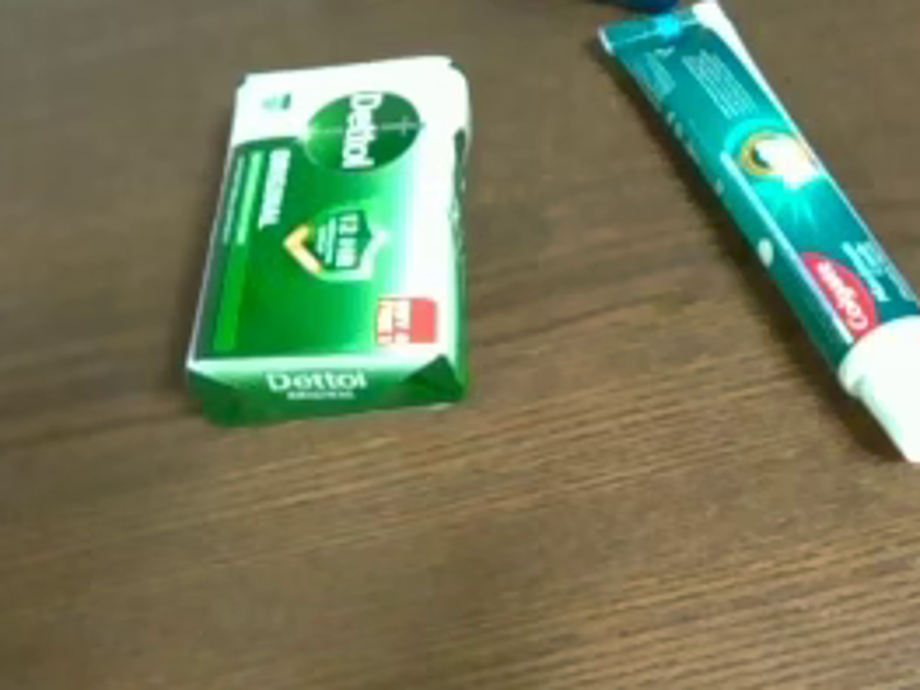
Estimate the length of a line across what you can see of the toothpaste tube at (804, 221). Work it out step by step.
True size: about 2.3 cm
Opposite edges: (759, 254), (842, 195)
Apparent size = sqrt((842 - 759)^2 + (254 - 195)^2) = 102 px
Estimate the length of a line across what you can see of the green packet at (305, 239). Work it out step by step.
True size: about 5.6 cm
Opposite edges: (209, 238), (461, 241)
Apparent size = sqrt((461 - 209)^2 + (241 - 238)^2) = 252 px
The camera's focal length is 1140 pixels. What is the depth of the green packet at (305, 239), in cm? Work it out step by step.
Distance from the camera = focal length * true size / apparent size = 1140 * 5.6 / 252 = 25.3 cm
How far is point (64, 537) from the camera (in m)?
0.24
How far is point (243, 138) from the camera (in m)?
0.27
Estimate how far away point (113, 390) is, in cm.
26.6
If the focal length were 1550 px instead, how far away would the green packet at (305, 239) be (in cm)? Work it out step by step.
Distance from the camera = focal length * true size / apparent size = 1550 * 5.6 / 252 = 34.4 cm
